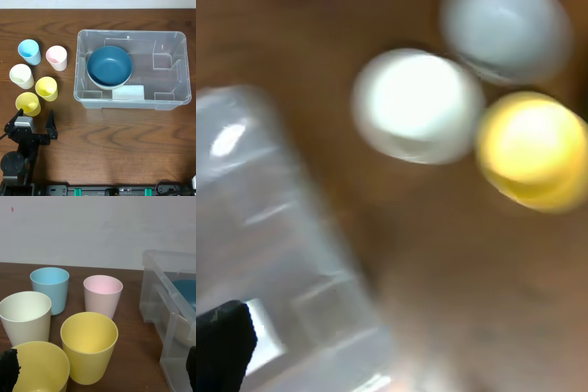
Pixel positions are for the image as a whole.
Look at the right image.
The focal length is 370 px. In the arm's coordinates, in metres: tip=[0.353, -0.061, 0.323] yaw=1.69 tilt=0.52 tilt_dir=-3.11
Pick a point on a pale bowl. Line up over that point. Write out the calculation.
Pale bowl: pixel (505, 33)
Spot straight below the gripper: (410, 256)
Error right in the picture ~ 0.112 m
Error up in the picture ~ 0.270 m
Picture right, in the arm's axes = (cos(yaw), sin(yaw)) = (cos(1.69), sin(1.69)) = (-0.119, 0.993)
Picture up, in the arm's axes = (-sin(yaw), cos(yaw)) = (-0.993, -0.119)
Move = error right * picture right + error up * picture up = 0.112 * (-0.119, 0.993) + 0.270 * (-0.993, -0.119) = (-0.281, 0.079) m
Target = tip + move = (0.353, -0.061) + (-0.281, 0.079) = (0.072, 0.018) m
Distance to move = sqrt((-0.281)**2 + 0.079**2) = 0.292 m
Already lined up (within 0.02 m)? 0.292 >= 0.02, so no
